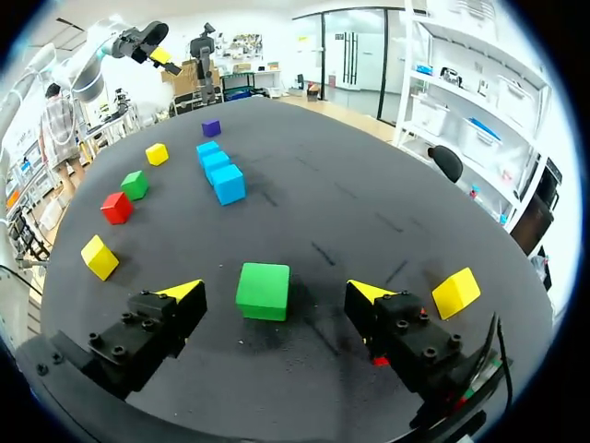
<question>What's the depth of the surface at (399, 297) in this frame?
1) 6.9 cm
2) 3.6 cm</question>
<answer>1)</answer>
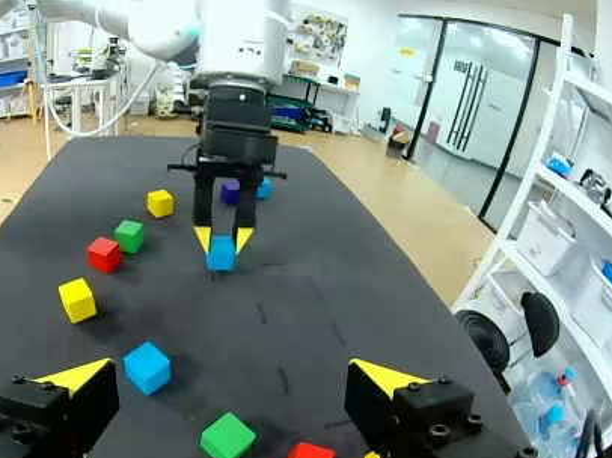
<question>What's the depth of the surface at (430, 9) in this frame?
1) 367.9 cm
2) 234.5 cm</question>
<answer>1)</answer>
